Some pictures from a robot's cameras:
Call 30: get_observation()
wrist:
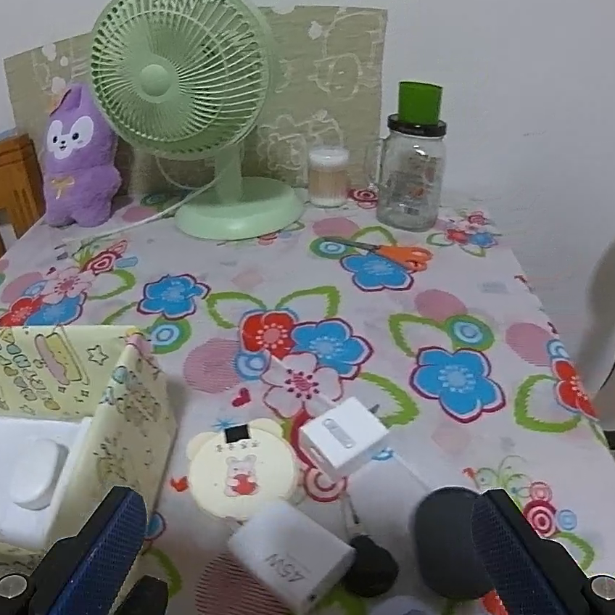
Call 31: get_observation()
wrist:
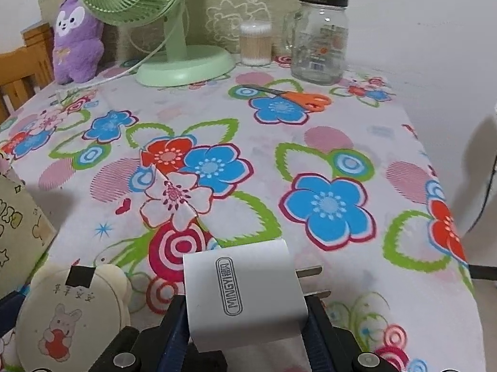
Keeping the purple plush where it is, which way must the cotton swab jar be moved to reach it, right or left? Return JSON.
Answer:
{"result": "left"}
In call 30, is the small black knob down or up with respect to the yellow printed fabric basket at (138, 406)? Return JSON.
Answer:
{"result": "down"}
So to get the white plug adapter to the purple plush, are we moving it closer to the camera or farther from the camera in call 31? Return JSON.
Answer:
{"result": "farther"}
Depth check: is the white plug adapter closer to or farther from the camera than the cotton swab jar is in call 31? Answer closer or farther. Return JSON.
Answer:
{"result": "closer"}
